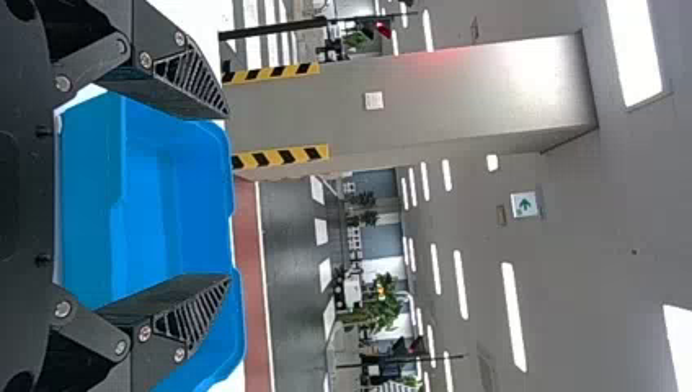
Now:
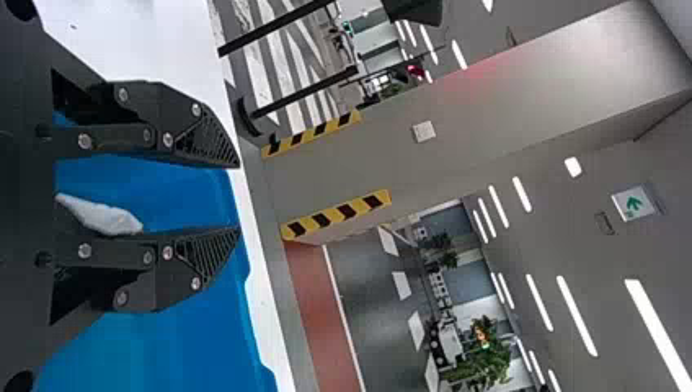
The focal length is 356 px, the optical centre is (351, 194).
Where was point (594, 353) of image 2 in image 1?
[465, 317]
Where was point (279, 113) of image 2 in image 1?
[238, 41]
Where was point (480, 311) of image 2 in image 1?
[385, 268]
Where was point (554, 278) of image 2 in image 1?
[452, 251]
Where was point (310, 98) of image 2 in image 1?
[272, 33]
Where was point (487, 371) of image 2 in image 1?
[377, 319]
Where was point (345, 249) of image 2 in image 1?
[276, 188]
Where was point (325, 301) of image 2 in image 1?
[248, 233]
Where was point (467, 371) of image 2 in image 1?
[361, 316]
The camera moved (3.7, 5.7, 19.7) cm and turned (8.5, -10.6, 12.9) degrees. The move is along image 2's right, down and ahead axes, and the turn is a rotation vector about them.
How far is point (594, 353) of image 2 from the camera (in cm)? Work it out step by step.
Match in image 1: (465, 317)
Lens distortion: small
Without the rotation = (465, 317) rotated by (-8.5, 10.6, -12.9) degrees = (589, 352)
Disparity in x = 589 - 594 = -5 px, too small to triangulate
Estimated depth: about 545.3 cm
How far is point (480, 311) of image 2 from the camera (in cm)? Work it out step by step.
Match in image 1: (385, 268)
Lens distortion: small
Without the rotation = (385, 268) rotated by (-8.5, 10.6, -12.9) degrees = (480, 311)
Disparity in x = 480 - 480 = 0 px, too small to triangulate
Estimated depth: about 1056.9 cm
